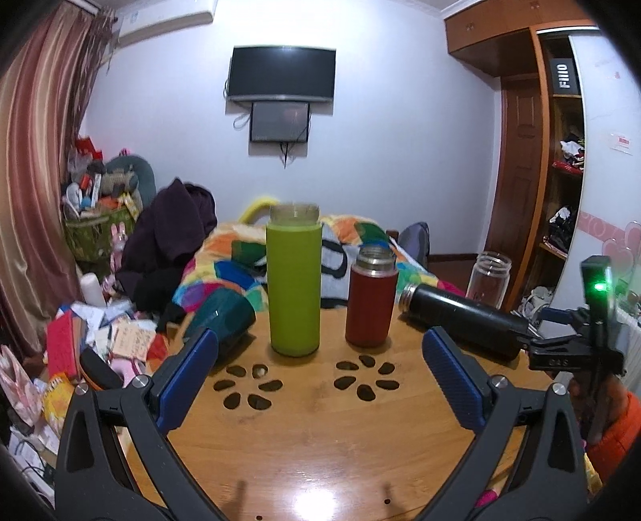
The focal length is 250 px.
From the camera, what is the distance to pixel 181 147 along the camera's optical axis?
4.660 feet

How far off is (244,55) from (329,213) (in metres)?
1.360

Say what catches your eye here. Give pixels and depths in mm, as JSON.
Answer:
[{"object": "round wooden table", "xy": [313, 441], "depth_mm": 175}, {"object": "black cup", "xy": [465, 321], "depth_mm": 291}, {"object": "tall green cup", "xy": [295, 281], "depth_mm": 256}, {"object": "dark teal cup", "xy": [222, 319], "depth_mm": 261}, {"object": "colourful blanket", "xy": [224, 265], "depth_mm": 722}, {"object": "shorter red cup", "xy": [371, 299], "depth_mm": 281}]

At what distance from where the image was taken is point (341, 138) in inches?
63.80

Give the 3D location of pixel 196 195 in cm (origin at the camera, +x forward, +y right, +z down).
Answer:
(92.3, -52.6, -27.0)

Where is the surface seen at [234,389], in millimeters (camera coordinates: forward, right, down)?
(226, -93, 140)

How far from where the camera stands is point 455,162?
1840 mm

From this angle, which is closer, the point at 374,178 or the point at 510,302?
the point at 510,302

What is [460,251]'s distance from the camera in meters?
2.220

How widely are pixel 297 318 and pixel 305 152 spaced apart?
5.188ft

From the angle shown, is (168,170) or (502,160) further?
(502,160)

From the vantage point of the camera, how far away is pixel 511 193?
173.3 centimetres

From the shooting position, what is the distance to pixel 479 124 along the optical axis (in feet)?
5.658

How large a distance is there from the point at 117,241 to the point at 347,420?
1099mm

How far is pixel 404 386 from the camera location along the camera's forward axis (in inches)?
9.35

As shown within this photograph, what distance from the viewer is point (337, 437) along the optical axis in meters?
0.179

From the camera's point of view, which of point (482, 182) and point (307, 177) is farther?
point (482, 182)

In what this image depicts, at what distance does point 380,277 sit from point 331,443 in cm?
18.1
